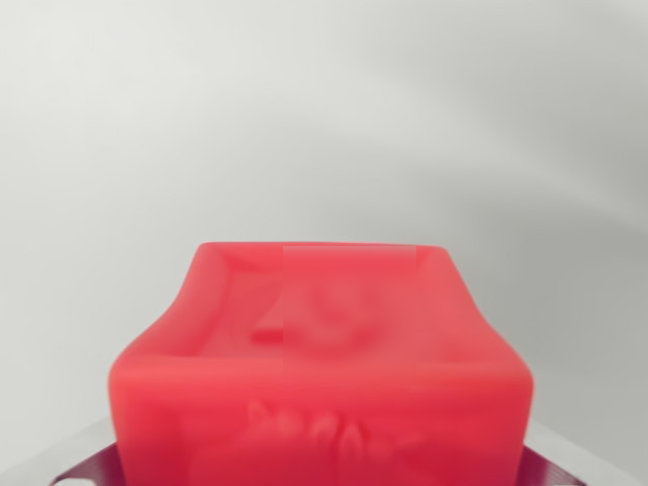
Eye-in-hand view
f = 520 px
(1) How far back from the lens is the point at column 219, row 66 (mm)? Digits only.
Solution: 242
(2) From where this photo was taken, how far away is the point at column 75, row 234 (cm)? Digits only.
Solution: 26.5
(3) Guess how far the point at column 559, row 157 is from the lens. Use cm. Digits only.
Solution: 25.2
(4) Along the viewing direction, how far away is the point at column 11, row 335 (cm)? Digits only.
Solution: 28.0
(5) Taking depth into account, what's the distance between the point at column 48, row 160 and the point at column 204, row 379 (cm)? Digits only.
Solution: 22.5
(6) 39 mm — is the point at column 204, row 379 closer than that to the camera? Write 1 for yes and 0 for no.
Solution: 0
